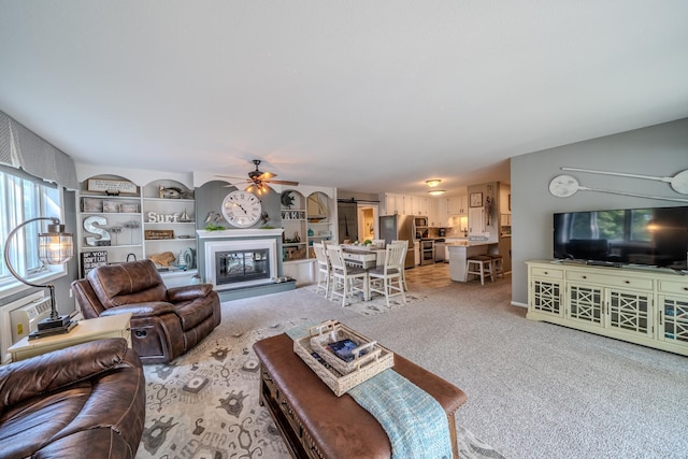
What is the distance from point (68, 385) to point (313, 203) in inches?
213

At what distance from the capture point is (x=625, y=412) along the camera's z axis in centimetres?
169

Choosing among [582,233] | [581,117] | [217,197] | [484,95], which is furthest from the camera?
[217,197]

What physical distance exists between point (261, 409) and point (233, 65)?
92.0 inches

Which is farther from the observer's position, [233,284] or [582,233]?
[233,284]

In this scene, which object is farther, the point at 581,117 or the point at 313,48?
the point at 581,117

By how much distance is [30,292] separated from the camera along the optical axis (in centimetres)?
260

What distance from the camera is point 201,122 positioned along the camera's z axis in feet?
7.75

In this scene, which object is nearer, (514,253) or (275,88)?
(275,88)

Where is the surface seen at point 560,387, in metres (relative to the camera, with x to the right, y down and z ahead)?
(1.71, 1.25, 1.95)

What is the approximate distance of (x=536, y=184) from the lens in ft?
11.8

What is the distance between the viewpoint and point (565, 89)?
192 centimetres

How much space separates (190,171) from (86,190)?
5.13 feet

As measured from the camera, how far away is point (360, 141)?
2979mm

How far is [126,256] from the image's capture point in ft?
14.3

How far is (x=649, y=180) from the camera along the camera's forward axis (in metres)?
2.75

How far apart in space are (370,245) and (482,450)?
148 inches

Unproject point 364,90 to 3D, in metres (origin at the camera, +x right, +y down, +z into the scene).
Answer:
(0.16, -1.04, 1.85)

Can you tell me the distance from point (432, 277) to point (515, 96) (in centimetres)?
472

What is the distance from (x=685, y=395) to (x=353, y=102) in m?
3.36

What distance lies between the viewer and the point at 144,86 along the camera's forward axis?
175 cm

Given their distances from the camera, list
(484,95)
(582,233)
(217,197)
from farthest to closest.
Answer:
(217,197)
(582,233)
(484,95)

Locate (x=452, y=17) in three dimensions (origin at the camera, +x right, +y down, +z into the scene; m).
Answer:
(0.53, -1.04, 1.21)
